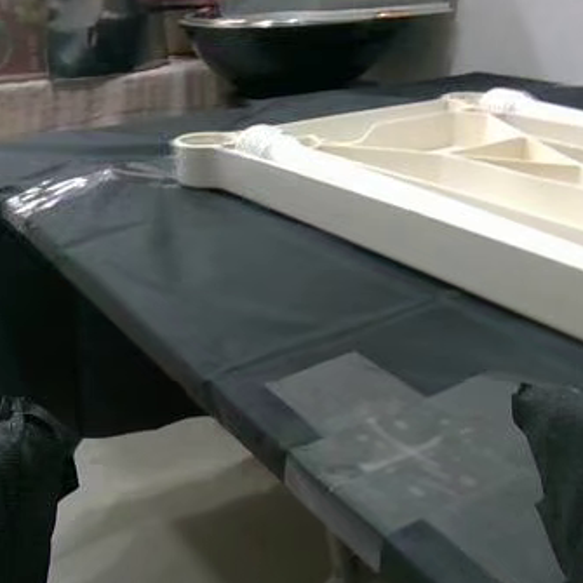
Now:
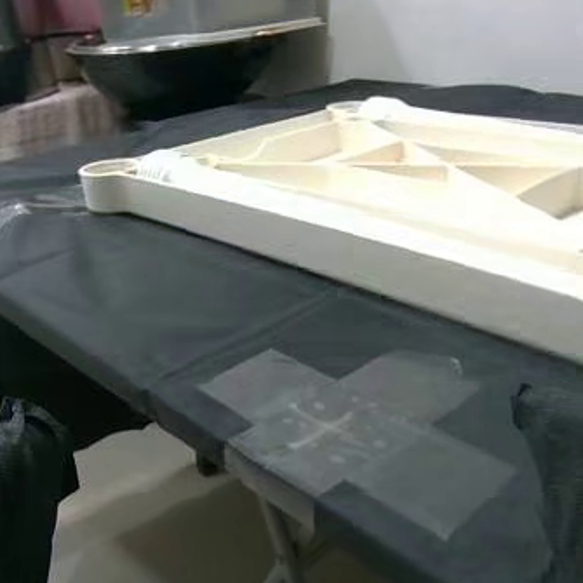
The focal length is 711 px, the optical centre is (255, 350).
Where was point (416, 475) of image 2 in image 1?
[513, 526]
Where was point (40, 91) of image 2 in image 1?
[150, 62]
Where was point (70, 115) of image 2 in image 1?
[177, 88]
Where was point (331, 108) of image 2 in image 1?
[448, 97]
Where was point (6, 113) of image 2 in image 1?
[113, 82]
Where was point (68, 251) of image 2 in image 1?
[151, 222]
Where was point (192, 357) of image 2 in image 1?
[265, 351]
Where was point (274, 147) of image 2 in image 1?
[383, 132]
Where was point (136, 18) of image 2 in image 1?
out of view
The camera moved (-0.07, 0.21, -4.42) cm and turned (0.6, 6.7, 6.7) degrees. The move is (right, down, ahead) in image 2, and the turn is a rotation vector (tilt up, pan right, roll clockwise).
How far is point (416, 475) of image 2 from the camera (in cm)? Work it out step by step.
Match in image 1: (513, 526)
Lens distortion: small
With the camera's turn undone = (513, 526) rotated by (-0.6, -6.7, -6.7) degrees = (441, 502)
Shift in y = 502 - 475 = 27 px
Pixels from centre = 502 - 350 = 152 px
Depth = (focal length · move down - pixels from centre · move ahead) / shift = (711 · 0.21 - 152 · (-4.42)) / 27 = (149.31 - (-671.84)) / 27 = 821.15 / 27 = 30.4 cm
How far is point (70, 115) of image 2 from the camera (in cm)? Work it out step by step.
Match in image 1: (177, 88)
Lens distortion: small
With the camera's turn undone = (177, 88) rotated by (-0.6, -6.7, -6.7) degrees = (62, 107)
Shift in x = 62 - 70 = -8 px, too small to triangulate
Estimated depth ≈ 133.2 cm
